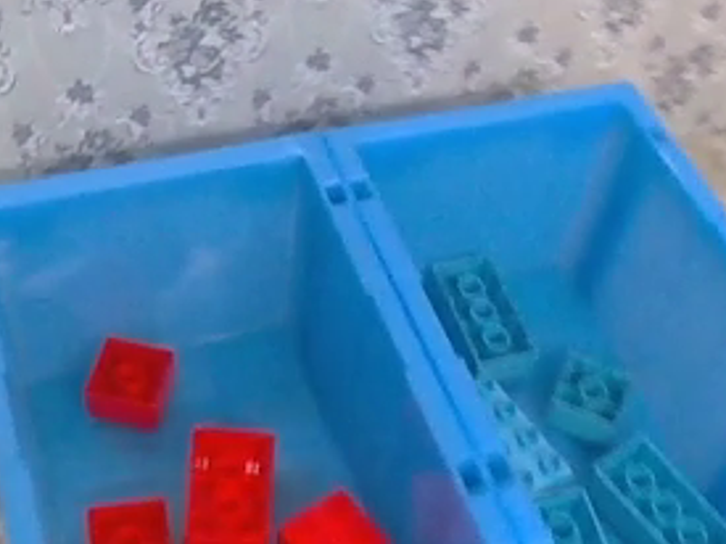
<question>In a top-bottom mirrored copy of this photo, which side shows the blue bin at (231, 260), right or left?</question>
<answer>Left</answer>
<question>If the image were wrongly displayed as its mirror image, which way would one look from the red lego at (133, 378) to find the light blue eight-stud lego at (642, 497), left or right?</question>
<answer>Left</answer>
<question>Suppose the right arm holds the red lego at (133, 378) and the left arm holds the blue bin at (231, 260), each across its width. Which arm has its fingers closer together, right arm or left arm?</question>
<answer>Right arm</answer>
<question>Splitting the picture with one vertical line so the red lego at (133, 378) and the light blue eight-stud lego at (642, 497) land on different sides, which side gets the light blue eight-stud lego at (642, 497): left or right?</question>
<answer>Right</answer>
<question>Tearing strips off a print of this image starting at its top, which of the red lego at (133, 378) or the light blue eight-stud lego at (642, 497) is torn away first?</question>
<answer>The red lego</answer>
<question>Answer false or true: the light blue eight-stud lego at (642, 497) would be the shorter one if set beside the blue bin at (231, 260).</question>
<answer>True</answer>
